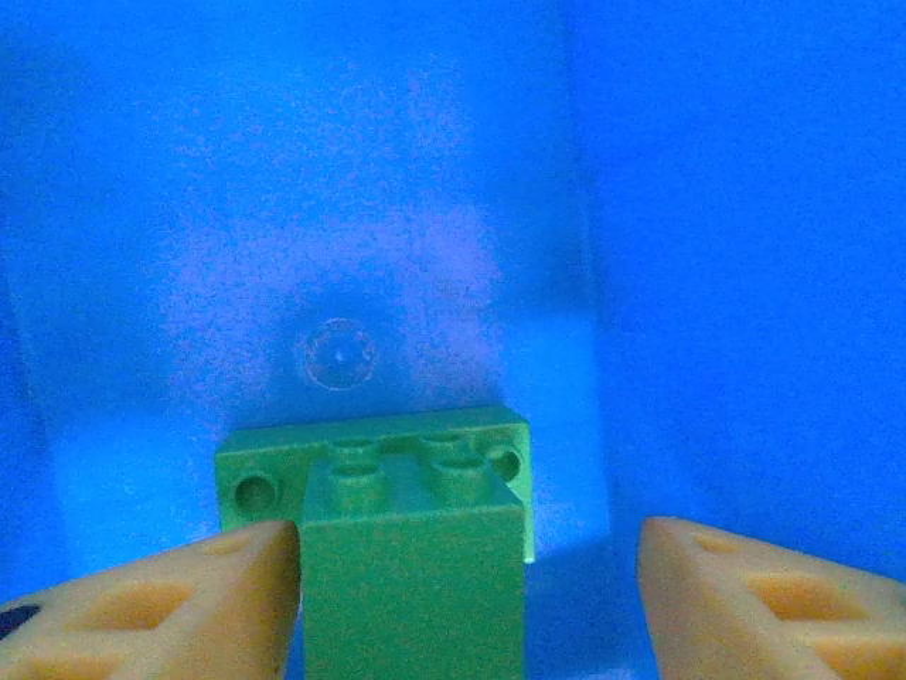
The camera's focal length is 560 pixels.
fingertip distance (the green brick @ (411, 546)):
2.1 cm.
